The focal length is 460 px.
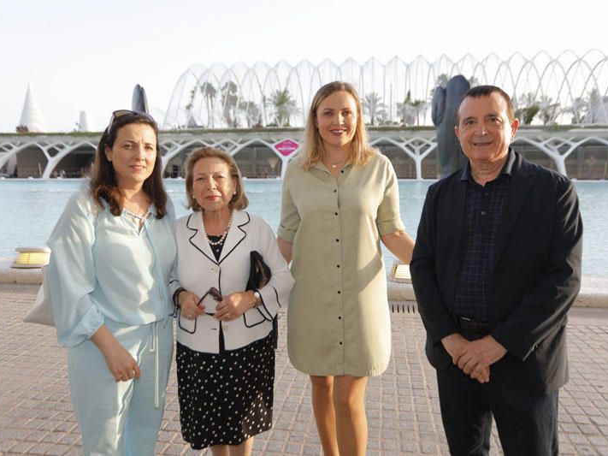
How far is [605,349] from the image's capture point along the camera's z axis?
13.1ft

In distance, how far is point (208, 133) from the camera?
40986 millimetres

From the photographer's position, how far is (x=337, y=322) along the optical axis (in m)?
2.14

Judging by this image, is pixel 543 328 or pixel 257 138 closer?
pixel 543 328

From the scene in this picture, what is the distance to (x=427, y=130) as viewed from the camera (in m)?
36.8

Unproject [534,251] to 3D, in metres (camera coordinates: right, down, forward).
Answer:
(0.80, 0.08, 1.57)

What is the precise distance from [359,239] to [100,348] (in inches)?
45.9

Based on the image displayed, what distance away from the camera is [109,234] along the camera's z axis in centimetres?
177

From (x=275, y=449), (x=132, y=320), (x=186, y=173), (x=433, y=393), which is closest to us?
(x=132, y=320)

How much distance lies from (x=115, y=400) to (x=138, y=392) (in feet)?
0.38

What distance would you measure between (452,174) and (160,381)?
1490 millimetres

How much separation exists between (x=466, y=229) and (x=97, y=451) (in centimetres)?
165

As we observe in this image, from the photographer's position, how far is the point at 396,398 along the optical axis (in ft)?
10.4

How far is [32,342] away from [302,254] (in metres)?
3.42

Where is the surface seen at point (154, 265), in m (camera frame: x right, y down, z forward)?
(-0.61, 0.15, 1.89)

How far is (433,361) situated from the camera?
1.84 m

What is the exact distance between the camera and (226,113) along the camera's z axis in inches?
2356

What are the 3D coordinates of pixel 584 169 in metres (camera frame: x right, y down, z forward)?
(27.15, -5.63, 43.38)

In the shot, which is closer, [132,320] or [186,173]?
[132,320]

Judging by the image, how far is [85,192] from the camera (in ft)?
5.89

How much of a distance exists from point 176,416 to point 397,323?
98.7 inches

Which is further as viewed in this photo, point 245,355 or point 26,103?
point 26,103

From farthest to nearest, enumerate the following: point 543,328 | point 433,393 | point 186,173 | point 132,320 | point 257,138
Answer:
1. point 257,138
2. point 433,393
3. point 186,173
4. point 132,320
5. point 543,328
